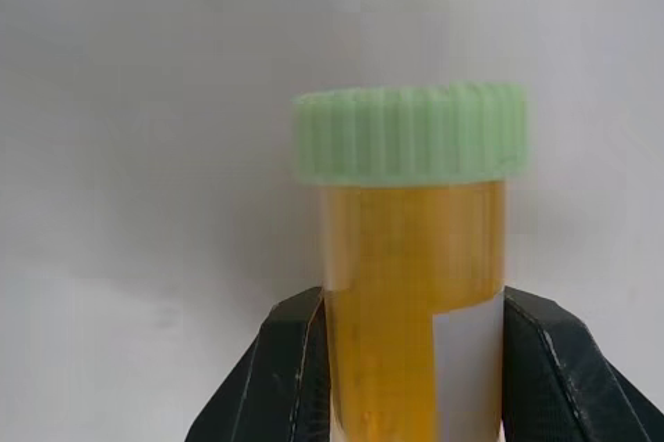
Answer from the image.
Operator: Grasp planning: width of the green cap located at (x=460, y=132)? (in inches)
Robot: approximately 0.5 inches
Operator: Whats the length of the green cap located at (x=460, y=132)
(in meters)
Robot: approximately 0.037 meters
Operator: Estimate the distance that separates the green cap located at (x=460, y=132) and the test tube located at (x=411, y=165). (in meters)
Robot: approximately 0.008 meters
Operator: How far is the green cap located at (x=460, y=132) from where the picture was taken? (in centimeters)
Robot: approximately 7.4 centimeters
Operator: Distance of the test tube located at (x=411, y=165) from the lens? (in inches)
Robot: approximately 2.9 inches
